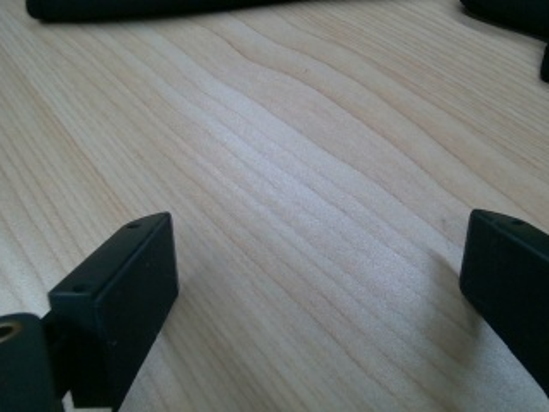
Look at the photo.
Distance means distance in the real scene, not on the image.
The Euclidean distance from pixel <244, 285> to pixel <285, 84> measures 0.078m.
The estimated depth of pixel <476, 98> from the camera is 0.134m.
distance from pixel <376, 213> to pixel <160, 21> is roughly 0.123m
The z-distance from the camera to pixel <244, 285> is 0.103m.
